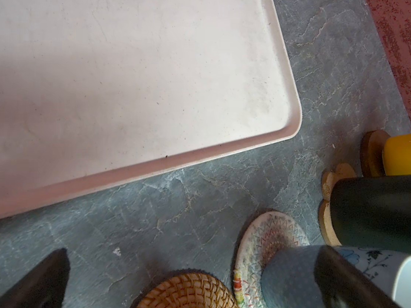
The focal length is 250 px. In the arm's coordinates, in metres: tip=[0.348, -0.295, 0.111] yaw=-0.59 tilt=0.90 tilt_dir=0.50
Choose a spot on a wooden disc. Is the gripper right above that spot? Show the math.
Wooden disc: pixel (372, 152)
Where the gripper would land: (118, 235)
Error right in the picture ≈ 0.356 m
Error up in the picture ≈ 0.082 m
Picture right, in the arm's axes = (cos(yaw), sin(yaw)) = (cos(-0.59), sin(-0.59)) = (0.831, -0.556)
Picture up, in the arm's axes = (-sin(yaw), cos(yaw)) = (0.556, 0.831)
Move = error right · picture right + error up · picture up = 0.356 · (0.831, -0.556) + 0.082 · (0.556, 0.831) = (0.341, -0.130) m
Target = tip + move = (0.348, -0.295) + (0.341, -0.130) = (0.689, -0.425) m
Length of the move = √(0.341² + (-0.130)²) = 0.365 m
Lined up (within 0.02 m)? 0.365 ≥ 0.02, so no
